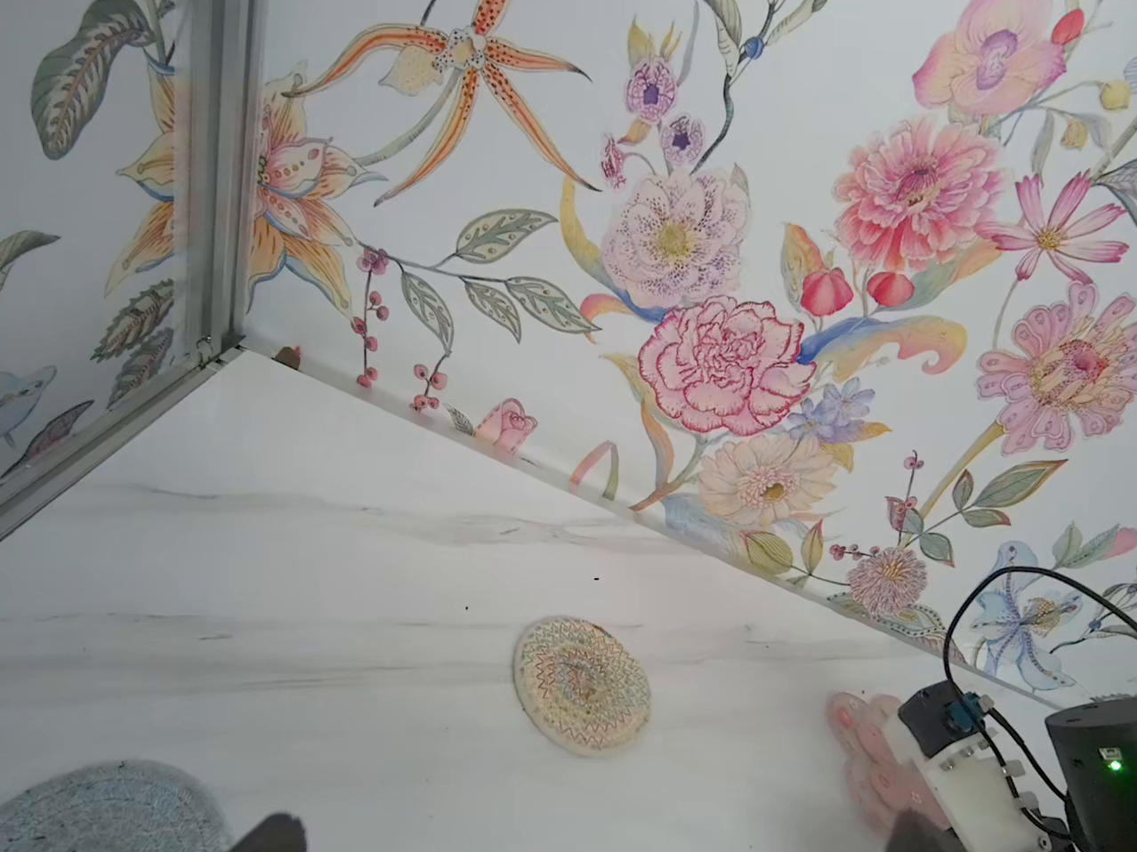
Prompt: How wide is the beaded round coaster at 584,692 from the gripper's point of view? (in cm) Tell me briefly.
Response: The true width of the beaded round coaster at 584,692 is 10.5cm.

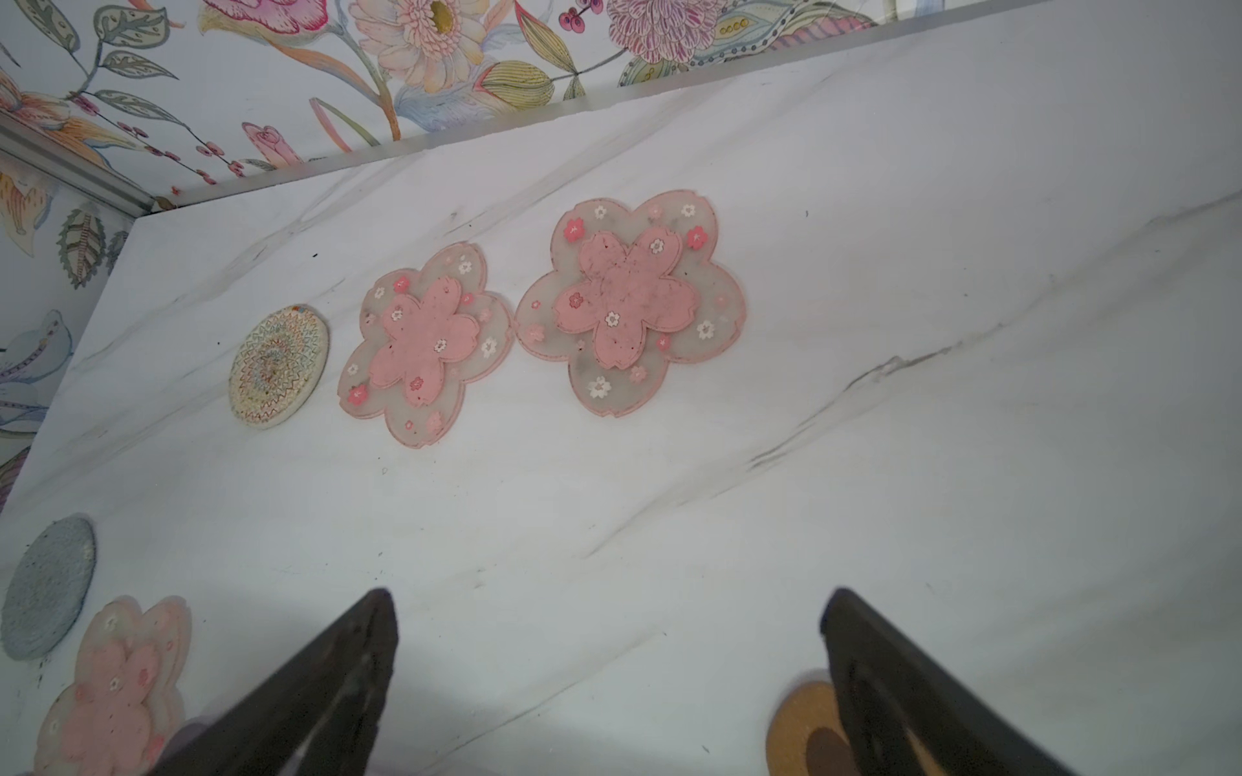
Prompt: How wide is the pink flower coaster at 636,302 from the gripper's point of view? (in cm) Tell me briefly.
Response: The true width of the pink flower coaster at 636,302 is 14.2cm.

